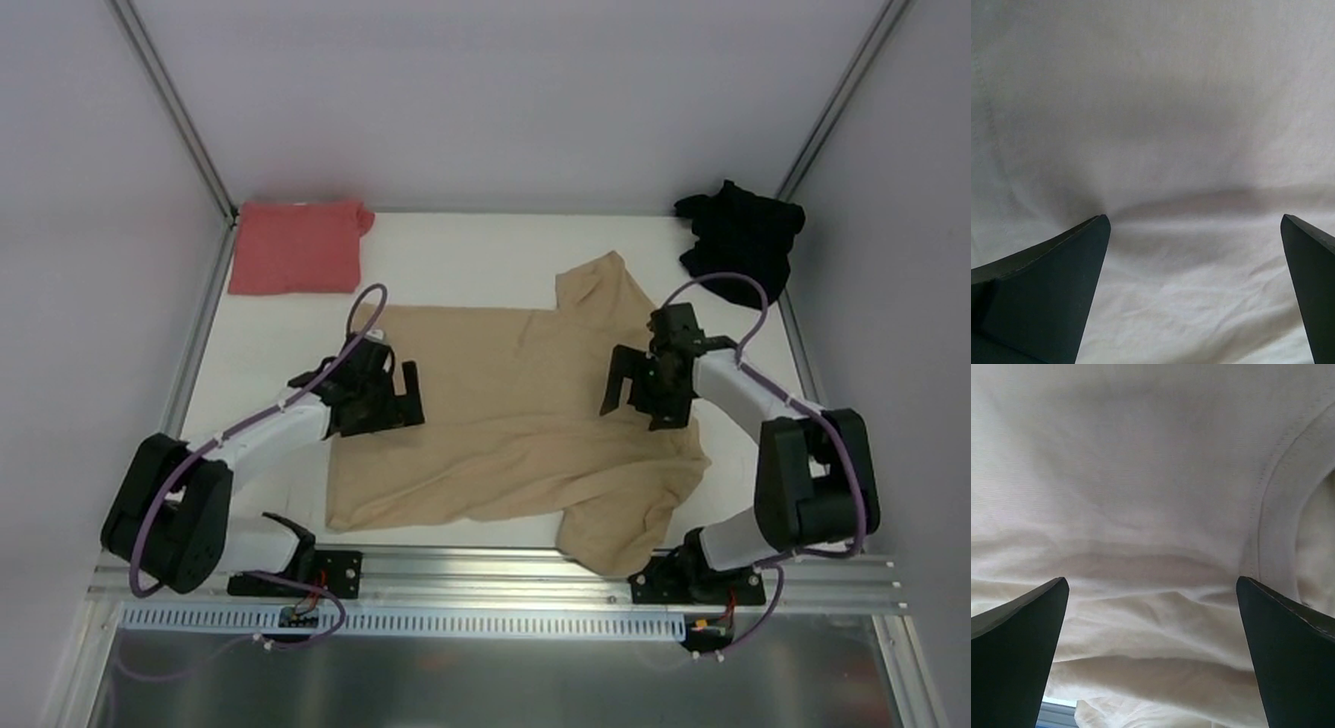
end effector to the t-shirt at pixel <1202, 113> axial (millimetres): 34
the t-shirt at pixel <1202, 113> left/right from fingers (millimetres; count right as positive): 4
